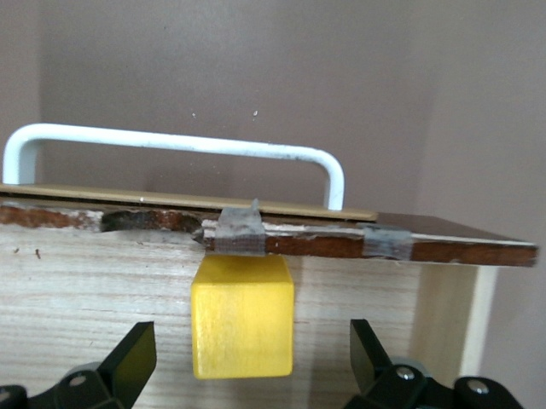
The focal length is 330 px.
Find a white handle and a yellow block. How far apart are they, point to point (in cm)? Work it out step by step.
White handle: at (26, 141), depth ≈ 15.4 cm
Yellow block: at (241, 294), depth ≈ 14.7 cm
Difference across the image ≈ 12.4 cm
Depth difference = 15.4 − 14.7 = 0.7 cm
Total distance = √(difference across the image² + depth difference²) = √(12.4² + 0.7²) = 12.4 cm
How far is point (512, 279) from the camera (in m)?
0.341
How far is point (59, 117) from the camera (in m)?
0.285
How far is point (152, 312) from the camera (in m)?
0.199
